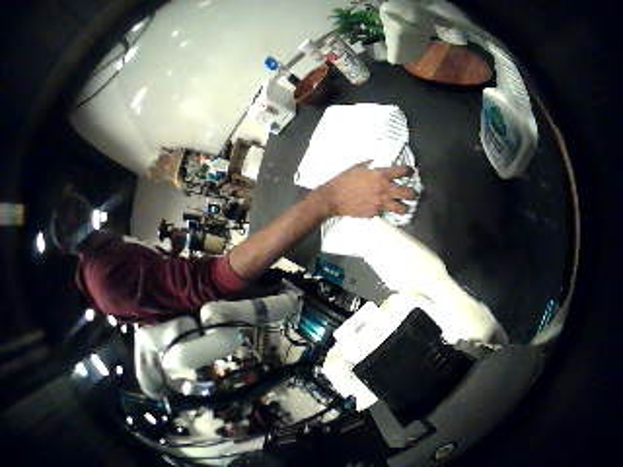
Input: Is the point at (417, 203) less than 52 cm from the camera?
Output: Yep.
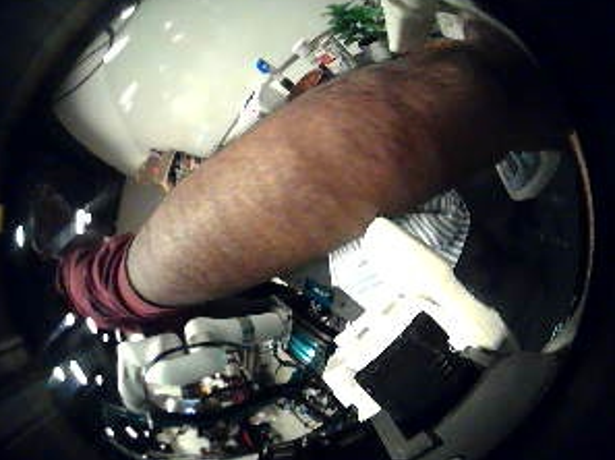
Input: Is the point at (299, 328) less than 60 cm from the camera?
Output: Yep.
